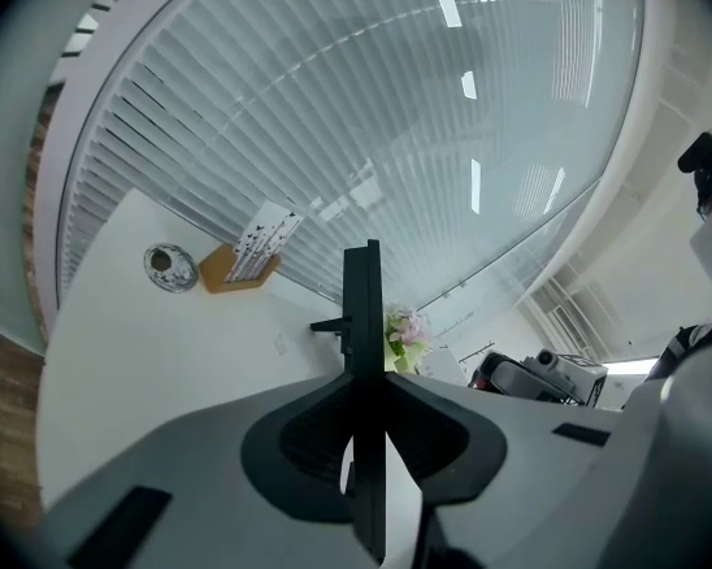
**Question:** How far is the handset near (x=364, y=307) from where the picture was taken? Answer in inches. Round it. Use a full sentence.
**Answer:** Relative to the camera, the handset near (x=364, y=307) sits at a depth of 4 inches.

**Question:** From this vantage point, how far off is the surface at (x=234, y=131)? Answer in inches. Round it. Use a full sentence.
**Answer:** Along the camera's viewing axis, the surface at (x=234, y=131) is 8 inches out.

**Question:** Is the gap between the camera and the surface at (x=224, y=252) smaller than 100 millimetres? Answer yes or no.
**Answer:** no

